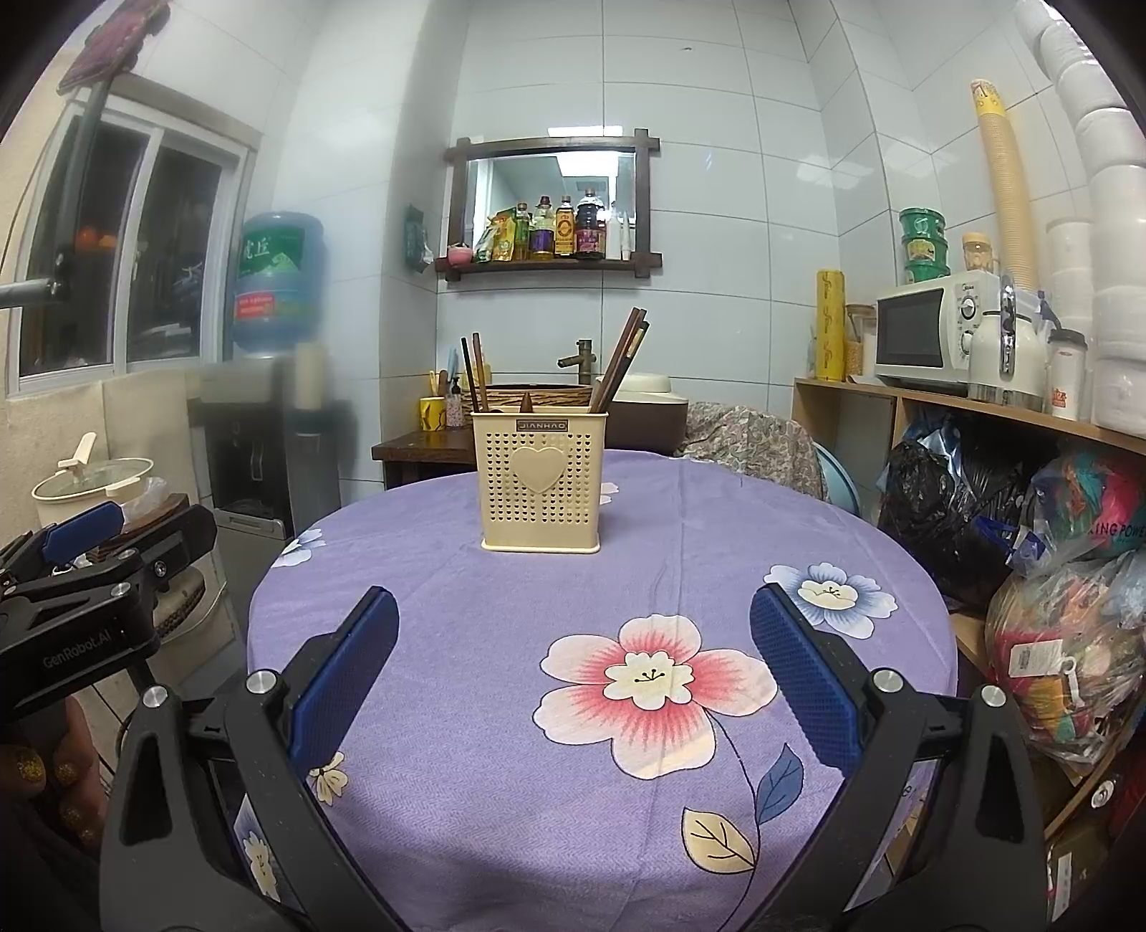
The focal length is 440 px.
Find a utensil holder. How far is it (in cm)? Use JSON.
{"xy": [538, 464], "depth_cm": 46.1}
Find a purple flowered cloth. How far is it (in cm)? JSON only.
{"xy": [574, 742], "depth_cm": 22.0}
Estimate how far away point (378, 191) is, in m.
1.02
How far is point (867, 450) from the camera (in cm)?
120.1
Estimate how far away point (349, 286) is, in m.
1.09
